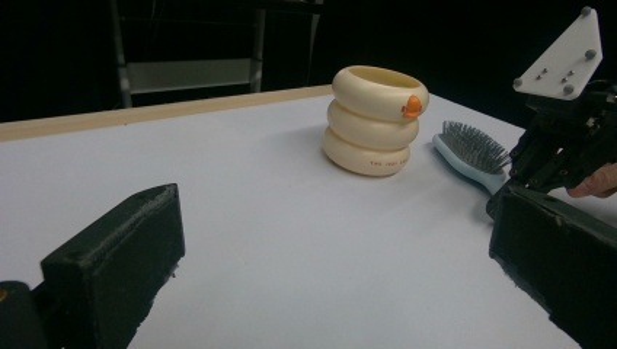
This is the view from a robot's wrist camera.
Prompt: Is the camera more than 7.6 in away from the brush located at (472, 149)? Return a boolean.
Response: True

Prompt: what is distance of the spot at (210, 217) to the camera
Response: 10.1 in.

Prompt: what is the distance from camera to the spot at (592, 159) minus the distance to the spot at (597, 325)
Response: 7.6 in.

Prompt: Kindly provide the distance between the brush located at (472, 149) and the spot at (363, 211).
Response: 7.3 in.

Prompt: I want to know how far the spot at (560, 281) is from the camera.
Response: 2.7 in.

